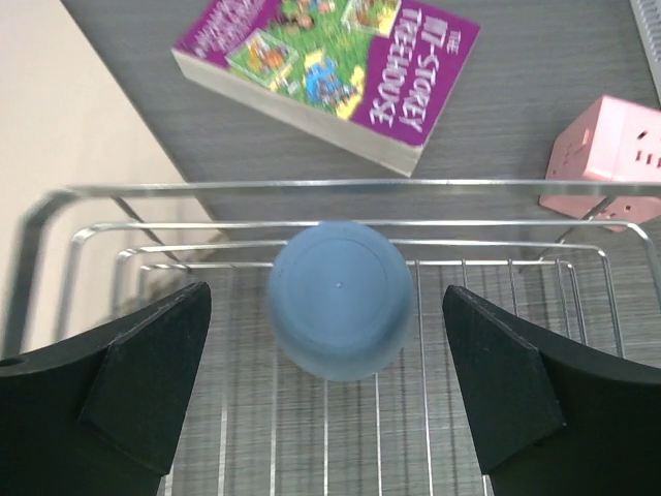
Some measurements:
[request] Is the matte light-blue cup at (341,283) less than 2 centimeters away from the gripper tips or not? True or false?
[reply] True.
